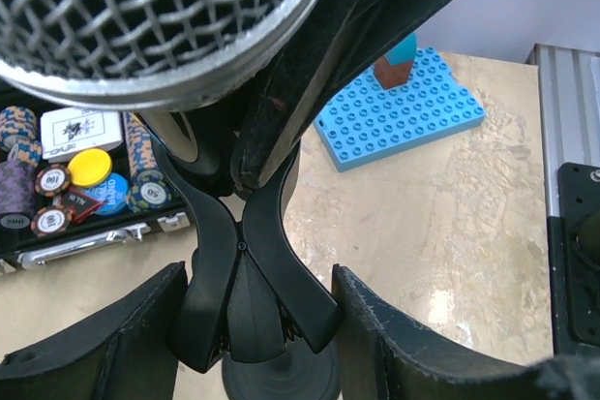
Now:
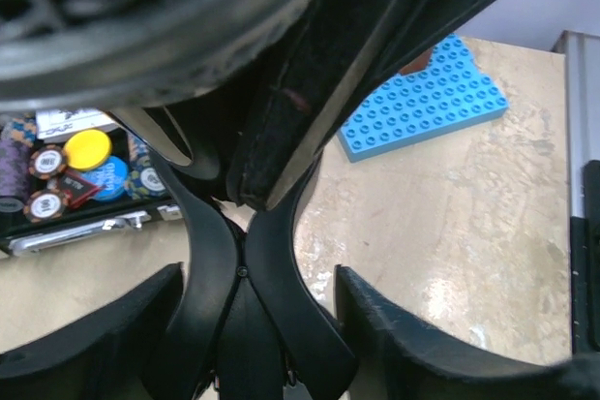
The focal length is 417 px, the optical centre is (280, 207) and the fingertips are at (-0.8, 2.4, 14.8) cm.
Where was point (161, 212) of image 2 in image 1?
[160, 224]
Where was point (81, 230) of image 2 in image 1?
[86, 241]
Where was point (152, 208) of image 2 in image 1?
[152, 220]
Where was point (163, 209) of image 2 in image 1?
[162, 221]
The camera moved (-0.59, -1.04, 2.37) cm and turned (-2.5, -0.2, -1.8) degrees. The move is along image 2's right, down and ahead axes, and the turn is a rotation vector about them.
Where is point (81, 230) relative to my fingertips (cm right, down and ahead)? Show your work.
Same point in image 1: (86, 241)
Lens distortion: small
Without the rotation = (86, 241) rotated by (2.5, 0.2, 1.8) degrees = (88, 217)
Disparity in y = 217 - 230 = -13 px
Pixels from centre = 217 - 207 = 10 px
Depth = (focal length × move down - pixels from centre × move ahead) / disparity = (417 × (-1.04) - 10 × 2.37) / (-13) = (-433.68 - 23.7) / (-13) = -457.38 / (-13) = 35.2 cm
Right of the camera = (x - centre x) × depth / focal length = (81 - 280) × 35.2 / 417 = -16.8 cm
Down from the camera = (y - centre y) × depth / focal length = (230 - 207) × 35.2 / 417 = 1.9 cm
From the fingertips = (right, down, depth) - fingertips = (-16.8, 1.9, 35.2) - (-0.8, 2.4, 14.8) = (-16.0, -0.5, 20.4) cm
Between the fingers? no
